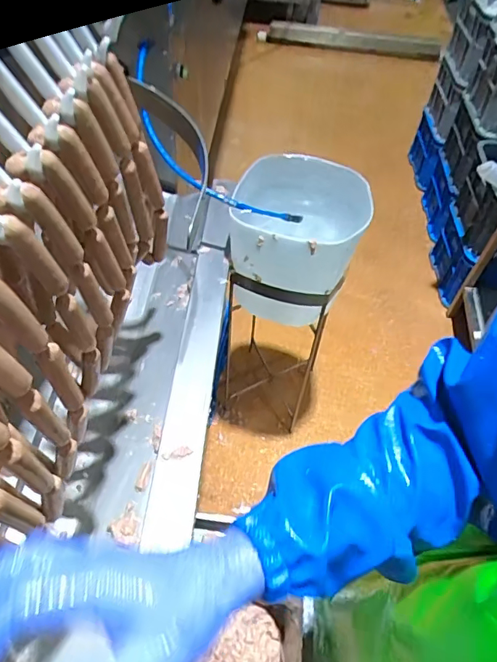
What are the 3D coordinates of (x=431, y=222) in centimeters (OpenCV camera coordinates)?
(78.2, -46.1, 207.8)

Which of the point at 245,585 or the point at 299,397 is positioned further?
the point at 299,397

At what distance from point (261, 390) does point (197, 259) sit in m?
0.627

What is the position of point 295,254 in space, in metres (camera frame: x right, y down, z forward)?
(0.093, -0.151, 0.956)

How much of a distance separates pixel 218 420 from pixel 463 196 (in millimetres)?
1200

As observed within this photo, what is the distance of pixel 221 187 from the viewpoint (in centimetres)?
122.2

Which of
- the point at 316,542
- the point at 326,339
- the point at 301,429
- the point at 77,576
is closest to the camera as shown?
the point at 77,576

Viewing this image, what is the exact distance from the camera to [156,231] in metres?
0.788

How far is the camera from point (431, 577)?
0.374 m

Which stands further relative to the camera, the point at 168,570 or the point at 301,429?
the point at 301,429

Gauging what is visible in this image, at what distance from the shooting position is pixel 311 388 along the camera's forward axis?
5.220 feet

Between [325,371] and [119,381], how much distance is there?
0.868m

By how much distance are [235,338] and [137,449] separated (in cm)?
93.1

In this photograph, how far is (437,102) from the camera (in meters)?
2.152

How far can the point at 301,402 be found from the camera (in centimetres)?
156.7

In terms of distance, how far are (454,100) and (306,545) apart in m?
2.297

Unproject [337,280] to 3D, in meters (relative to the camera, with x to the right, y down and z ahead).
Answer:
(0.188, -0.107, 1.027)

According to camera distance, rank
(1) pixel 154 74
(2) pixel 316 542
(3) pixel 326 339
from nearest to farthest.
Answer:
(2) pixel 316 542
(1) pixel 154 74
(3) pixel 326 339

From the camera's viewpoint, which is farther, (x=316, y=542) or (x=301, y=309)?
(x=301, y=309)

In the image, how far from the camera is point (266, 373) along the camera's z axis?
1.585 meters

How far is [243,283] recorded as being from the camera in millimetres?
1068

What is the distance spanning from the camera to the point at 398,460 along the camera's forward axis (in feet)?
1.112

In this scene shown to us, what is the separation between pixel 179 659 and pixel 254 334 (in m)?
1.391
